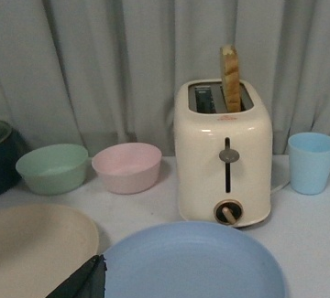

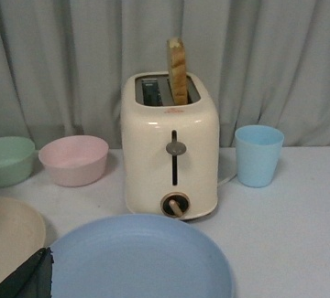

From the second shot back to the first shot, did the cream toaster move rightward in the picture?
yes
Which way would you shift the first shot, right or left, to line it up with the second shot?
left
